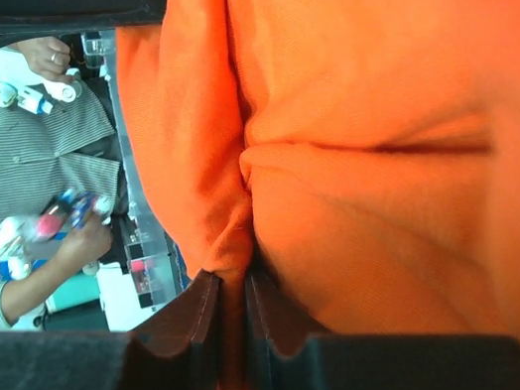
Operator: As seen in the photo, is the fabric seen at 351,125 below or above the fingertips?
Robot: In the photo, the fabric seen at 351,125 is above the fingertips.
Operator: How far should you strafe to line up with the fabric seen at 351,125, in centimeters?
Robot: From here, 2.5 centimeters to the right.
